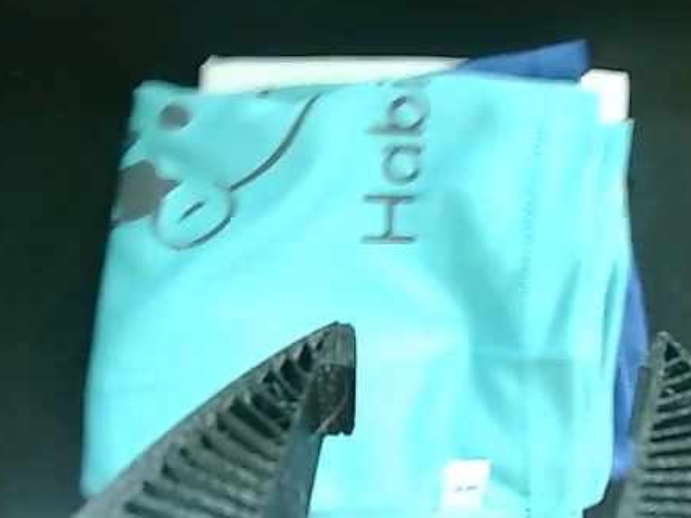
The depth of the point at (373, 49) is 33 centimeters.
The camera sees the light blue shirt at (367, 307) at a depth of 23 centimeters.
The estimated depth of the dark blue shirt at (630, 321) from the camera is 25 centimeters.
In this image, the depth of the point at (281, 179) is roughly 24 centimeters.
From where the picture was taken, the point at (315, 69) is about 33 centimeters away.
The 3D distance between the point at (281, 179) and the dark blue shirt at (630, 321) comes to 13 centimeters.
The point at (538, 326) lies at roughly 22 centimeters from the camera.
